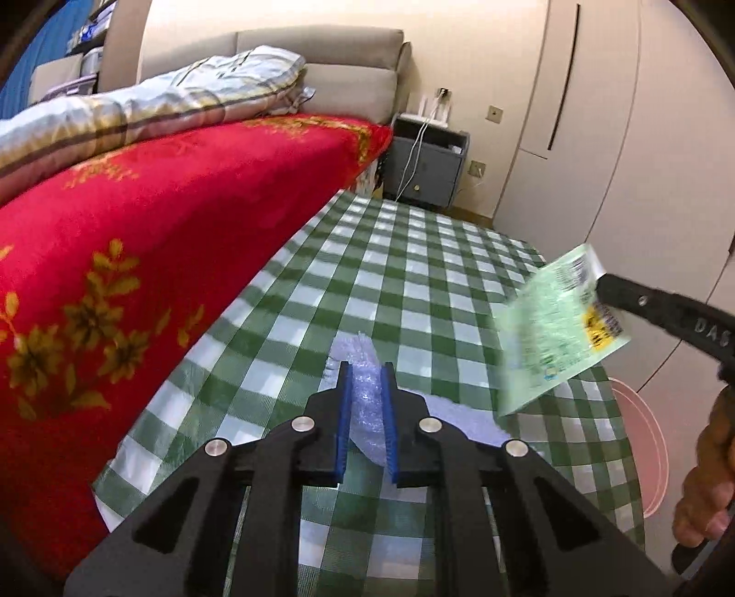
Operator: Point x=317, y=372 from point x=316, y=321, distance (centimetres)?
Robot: Around 6.1cm
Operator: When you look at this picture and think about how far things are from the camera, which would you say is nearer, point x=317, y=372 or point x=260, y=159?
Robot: Point x=317, y=372
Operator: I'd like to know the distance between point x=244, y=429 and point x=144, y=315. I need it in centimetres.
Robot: Around 11.2cm
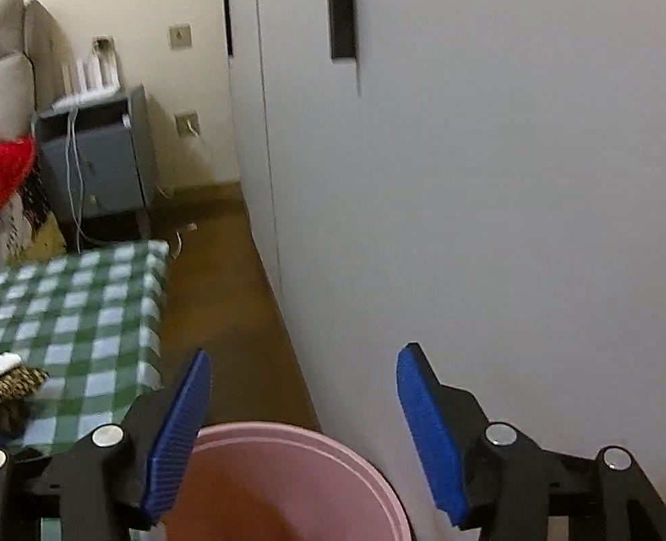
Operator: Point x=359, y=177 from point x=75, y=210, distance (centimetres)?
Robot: Around 118.4cm
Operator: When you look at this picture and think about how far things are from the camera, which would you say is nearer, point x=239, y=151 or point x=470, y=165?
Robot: Point x=470, y=165
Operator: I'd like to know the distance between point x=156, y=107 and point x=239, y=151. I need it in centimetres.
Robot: Around 37.6cm
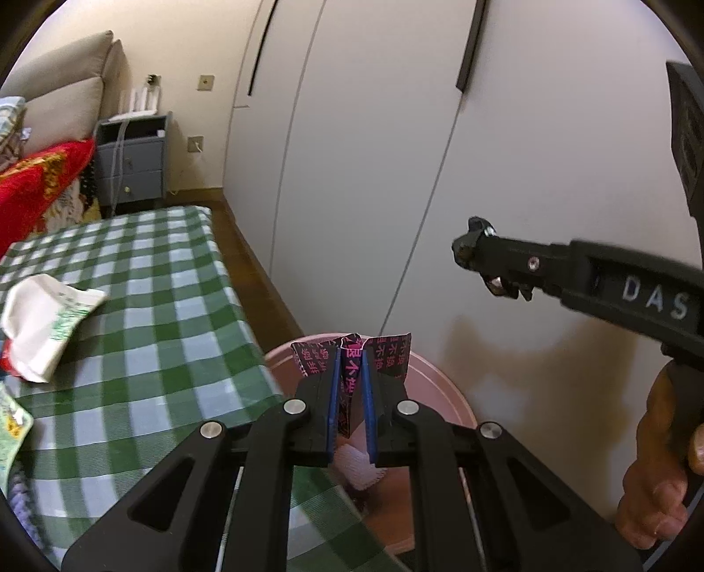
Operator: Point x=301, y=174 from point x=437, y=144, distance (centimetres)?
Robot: Around 34.7cm
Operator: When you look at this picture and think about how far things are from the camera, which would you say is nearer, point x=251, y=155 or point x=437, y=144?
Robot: Point x=437, y=144
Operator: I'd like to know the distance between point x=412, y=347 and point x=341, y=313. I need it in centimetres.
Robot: Around 17.0cm
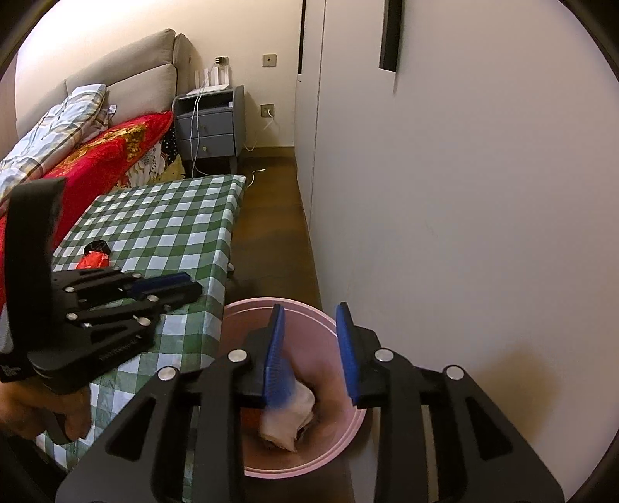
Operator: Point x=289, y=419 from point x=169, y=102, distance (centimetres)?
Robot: Around 140.8cm
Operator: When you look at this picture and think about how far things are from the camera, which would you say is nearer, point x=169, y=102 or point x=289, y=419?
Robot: Point x=289, y=419
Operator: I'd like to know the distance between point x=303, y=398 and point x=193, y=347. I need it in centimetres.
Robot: Around 23.7cm
